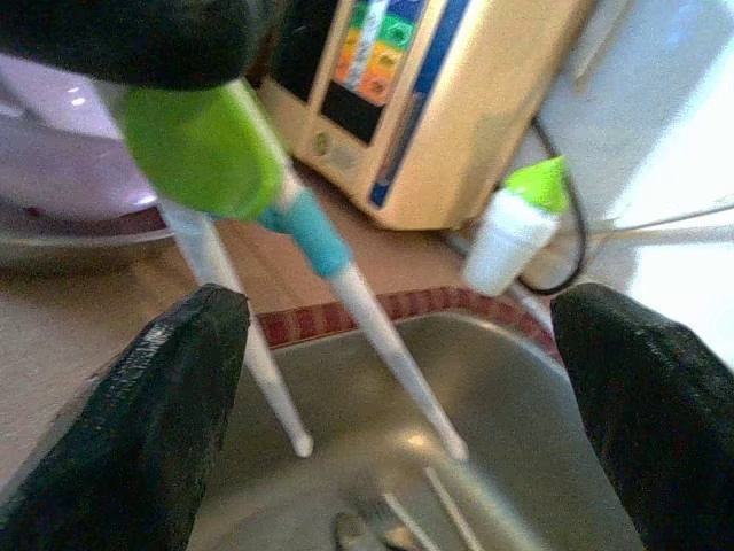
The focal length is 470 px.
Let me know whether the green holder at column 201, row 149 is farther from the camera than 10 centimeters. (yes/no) no
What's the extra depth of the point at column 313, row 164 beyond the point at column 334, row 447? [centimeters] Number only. 5.6
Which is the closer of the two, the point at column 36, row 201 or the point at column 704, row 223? point at column 36, row 201
